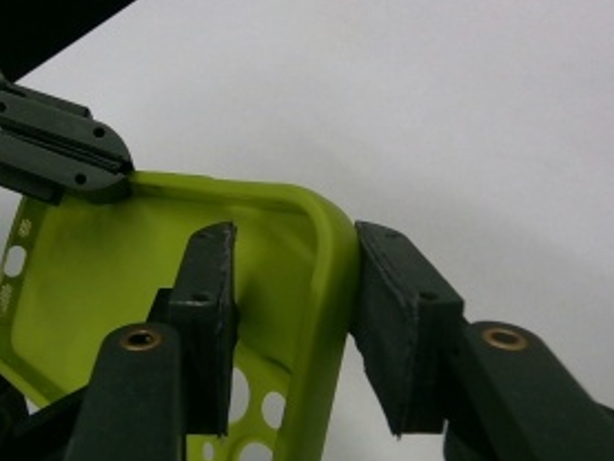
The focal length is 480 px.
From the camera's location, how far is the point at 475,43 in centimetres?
30.7

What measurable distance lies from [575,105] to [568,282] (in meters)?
0.103

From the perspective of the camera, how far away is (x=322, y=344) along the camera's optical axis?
0.087m

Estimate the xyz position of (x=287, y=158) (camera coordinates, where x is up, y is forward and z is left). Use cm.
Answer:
(4.4, 29.5, 1.3)

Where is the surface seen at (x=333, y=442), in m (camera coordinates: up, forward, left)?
(-0.085, 0.195, -0.010)

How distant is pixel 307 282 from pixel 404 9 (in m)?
0.307

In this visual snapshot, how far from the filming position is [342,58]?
0.336m

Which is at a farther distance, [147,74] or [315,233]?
[147,74]

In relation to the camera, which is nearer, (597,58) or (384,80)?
(597,58)

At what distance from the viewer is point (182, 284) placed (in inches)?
2.87

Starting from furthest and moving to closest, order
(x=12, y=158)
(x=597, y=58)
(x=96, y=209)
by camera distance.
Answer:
(x=597, y=58) > (x=96, y=209) > (x=12, y=158)

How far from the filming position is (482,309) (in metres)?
0.211

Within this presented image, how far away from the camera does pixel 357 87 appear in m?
0.314

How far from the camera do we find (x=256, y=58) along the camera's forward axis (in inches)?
14.42

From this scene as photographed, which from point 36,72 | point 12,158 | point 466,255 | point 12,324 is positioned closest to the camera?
point 12,158

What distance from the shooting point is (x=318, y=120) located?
30.7 centimetres

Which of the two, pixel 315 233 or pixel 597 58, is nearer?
pixel 315 233

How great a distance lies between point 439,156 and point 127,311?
18.7cm

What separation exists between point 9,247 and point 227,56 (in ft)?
0.833

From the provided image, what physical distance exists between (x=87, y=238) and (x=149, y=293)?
4.1 cm

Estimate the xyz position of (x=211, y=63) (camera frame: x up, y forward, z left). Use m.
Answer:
(0.135, 0.382, 0.077)

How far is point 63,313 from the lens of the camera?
0.157m

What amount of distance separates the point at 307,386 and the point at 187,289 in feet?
0.094
